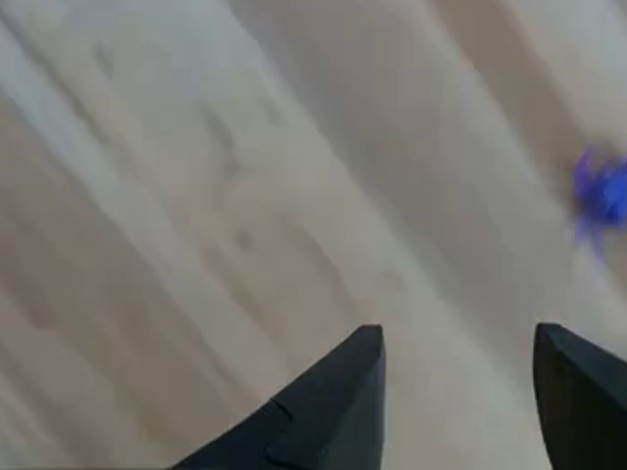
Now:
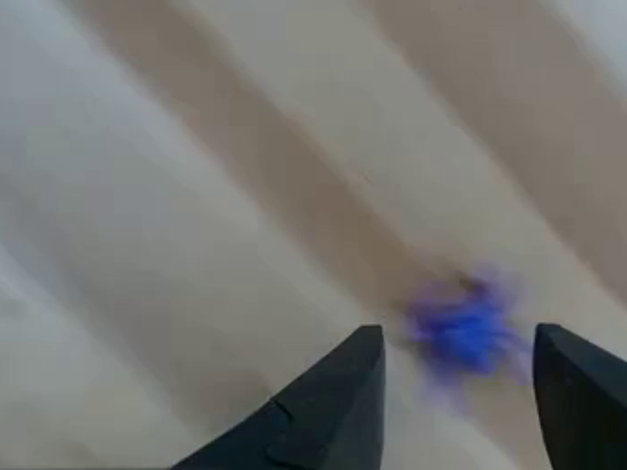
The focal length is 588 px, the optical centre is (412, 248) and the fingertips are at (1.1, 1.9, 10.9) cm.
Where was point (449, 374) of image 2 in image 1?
[594, 225]
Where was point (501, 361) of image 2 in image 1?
out of view
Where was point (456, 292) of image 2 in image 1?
[606, 160]
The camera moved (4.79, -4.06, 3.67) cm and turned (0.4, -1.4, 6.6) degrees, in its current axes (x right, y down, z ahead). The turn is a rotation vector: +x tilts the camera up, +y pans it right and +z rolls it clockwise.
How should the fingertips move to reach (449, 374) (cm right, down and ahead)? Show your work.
In image 1: (594, 225)
Lens distortion: small
Corrected for the turn = (594, 225) rotated by (-0.4, 1.4, -6.6) degrees = (606, 207)
Parallax in y = 207 − 374 = -167 px
Pixels from centre = 207 − 248 = -41 px
Depth = (focal length × move down − pixels from centre × move ahead) / parallax = (588 × (-4.06) − (-41) × 3.67) / (-167) = (-2387.28 − (-150.47)) / (-167) = -2236.81 / (-167) = 13.4 cm
Right of the camera = (x − centre x) × depth / focal length = (449 − 412) × 13.4 / 588 = 0.8 cm
Down from the camera = (y − centre y) × depth / focal length = (374 − 248) × 13.4 / 588 = 2.9 cm
Offset = (right, down, depth) − fingertips = (0.8, 2.9, 13.4) − (1.1, 1.9, 10.9) = (-0.3, 1.0, 2.5) cm
Is that point where the fingertips would close? no
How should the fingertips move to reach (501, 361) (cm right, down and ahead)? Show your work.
In image 1: out of view, so can't triangulate
Depth by eye ≈ 13.7 cm
Right of the camera = (x − centre x) × depth / focal length = (501 − 412) × 13.7 / 588 = 2.1 cm
Down from the camera = (y − centre y) × depth / focal length = (361 − 248) × 13.7 / 588 = 2.6 cm
Offset = (right, down, depth) − fingertips = (2.1, 2.6, 13.7) − (1.1, 1.9, 10.9) = (1.0, 0.7, 2.8) cm
Is that point where the fingertips would close? no
